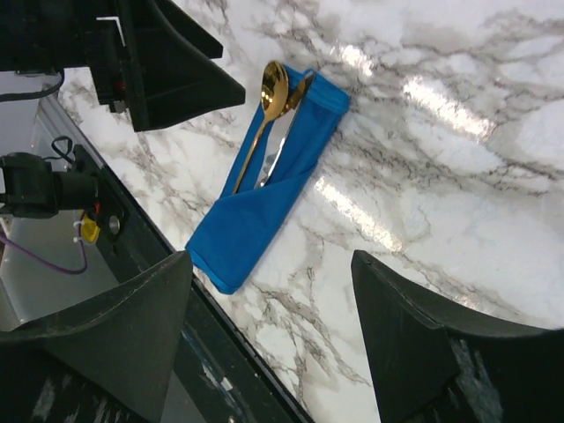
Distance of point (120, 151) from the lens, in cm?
approximately 54.2 centimetres
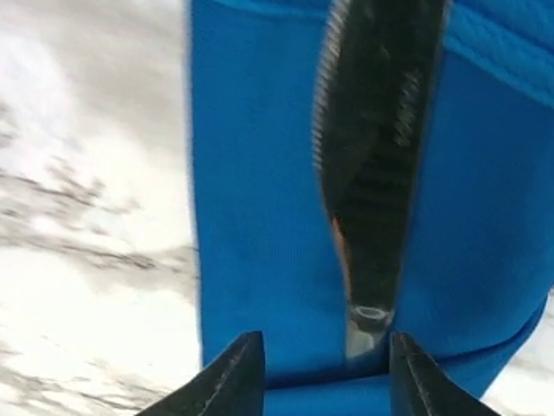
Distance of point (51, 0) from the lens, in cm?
approximately 15.2 centimetres
